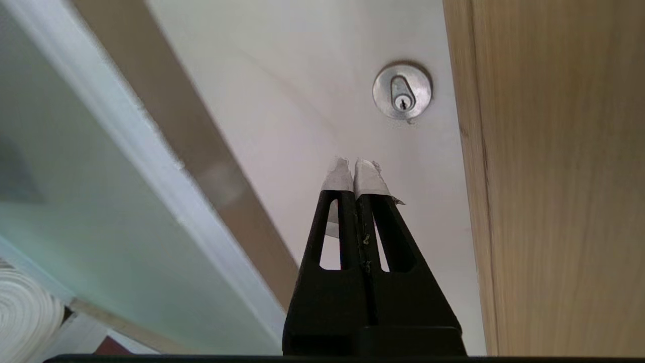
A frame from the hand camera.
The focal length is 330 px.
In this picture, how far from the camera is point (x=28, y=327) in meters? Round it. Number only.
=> 0.54
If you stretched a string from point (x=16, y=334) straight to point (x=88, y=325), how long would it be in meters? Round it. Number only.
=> 0.10
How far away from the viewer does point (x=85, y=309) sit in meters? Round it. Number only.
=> 0.56
